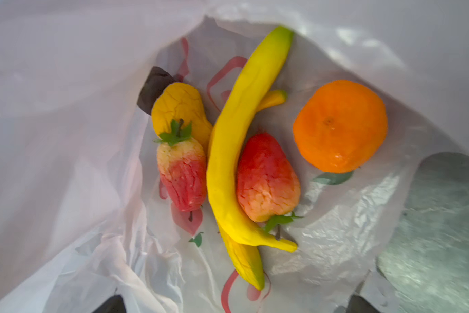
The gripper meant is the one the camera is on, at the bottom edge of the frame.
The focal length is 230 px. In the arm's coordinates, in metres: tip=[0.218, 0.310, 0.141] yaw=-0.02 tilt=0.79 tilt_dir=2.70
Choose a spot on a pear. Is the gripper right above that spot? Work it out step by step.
Pear: at (180, 102)
Where the gripper would land: (340, 226)
Gap right in the picture ≈ -0.152 m
Gap up in the picture ≈ 0.100 m
Picture right, in the arm's axes = (cos(yaw), sin(yaw)) = (cos(-0.02), sin(-0.02)) = (1.000, -0.020)
Picture up, in the arm's axes = (-sin(yaw), cos(yaw)) = (0.020, 1.000)
Move = gap right × picture right + gap up × picture up = -0.152 × (1.000, -0.020) + 0.100 × (0.020, 1.000) = (-0.150, 0.103) m
Goal = tip + move = (0.218, 0.310) + (-0.150, 0.103) = (0.068, 0.413) m
Length of the move = √((-0.150)² + 0.103²) = 0.182 m
Lined up (within 0.02 m)? 0.182 ≥ 0.02, so no
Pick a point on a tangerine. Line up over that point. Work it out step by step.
Tangerine: at (341, 125)
Where the gripper would land: (340, 226)
Gap right in the picture ≈ 0.007 m
Gap up in the picture ≈ 0.073 m
Picture right, in the arm's axes = (cos(yaw), sin(yaw)) = (cos(-0.02), sin(-0.02)) = (1.000, -0.020)
Picture up, in the arm's axes = (-sin(yaw), cos(yaw)) = (0.020, 1.000)
Move = gap right × picture right + gap up × picture up = 0.007 × (1.000, -0.020) + 0.073 × (0.020, 1.000) = (0.008, 0.073) m
Goal = tip + move = (0.218, 0.310) + (0.008, 0.073) = (0.226, 0.383) m
Length of the move = √(0.008² + 0.073²) = 0.073 m
Lined up already (within 0.02 m)? 0.073 ≥ 0.02, so no
